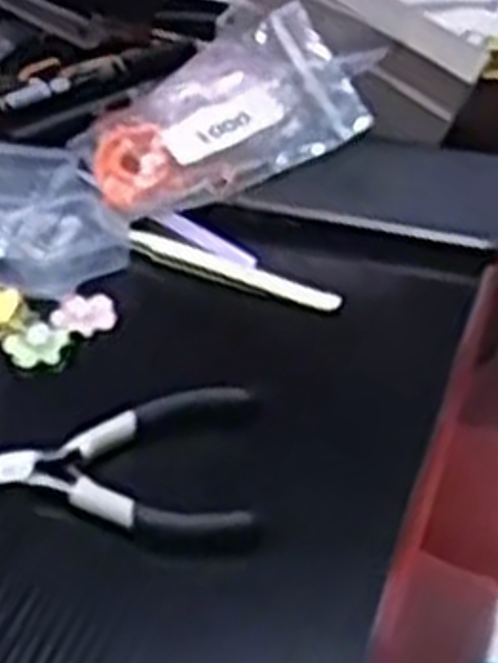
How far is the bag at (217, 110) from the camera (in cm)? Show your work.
Edge pixels: (100, 192), (383, 51)
Actual span ≈ 13.8 cm
Span in the image = √((383 - 100)² + (192 - 51)²) = 316 px
Focal length ≈ 1430 px
Depth = focal length × actual span / span in the image = 1430 × 13.8 / 316 = 62.4 cm
